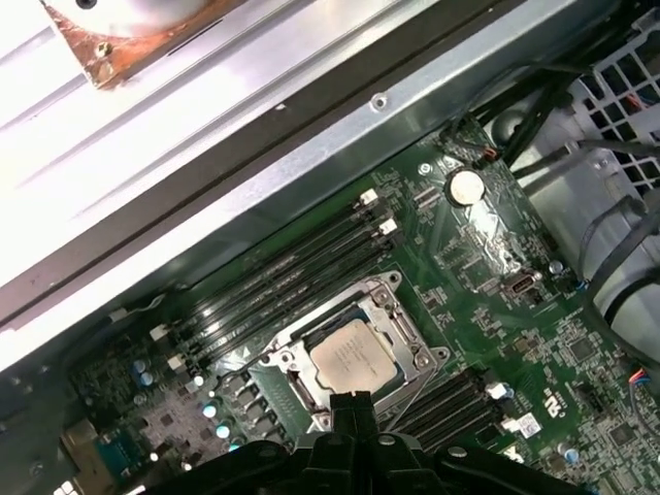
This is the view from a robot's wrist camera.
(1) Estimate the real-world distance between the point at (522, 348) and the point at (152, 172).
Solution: 0.266 meters
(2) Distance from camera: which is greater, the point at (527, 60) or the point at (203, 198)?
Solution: the point at (527, 60)
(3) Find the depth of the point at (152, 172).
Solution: 0.279 meters
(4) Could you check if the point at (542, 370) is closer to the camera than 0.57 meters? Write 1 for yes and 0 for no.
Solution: 1
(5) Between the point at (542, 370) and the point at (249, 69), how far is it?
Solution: 0.273 meters
